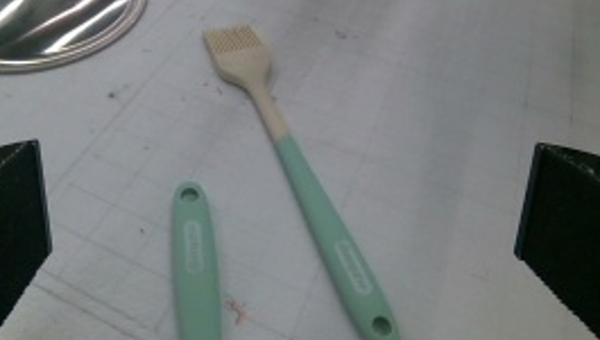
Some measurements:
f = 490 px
### Quick one: depth of the spot at pixel 578,245 (mm)?
87 mm.

### Is the spot at pixel 39,216 in front of the spot at pixel 243,338, as seen from the camera?
Yes.

### Along the camera's optical axis, how much farther is the spot at pixel 594,73 than the spot at pixel 130,295 (mm)?
122 mm.

### Tell me the distance from the viewpoint to the spot at pixel 69,316. (Unit: mm)
184 mm.

### Compute the depth of the spot at pixel 270,130 in camera coordinates. (Unit: mm)
251 mm.

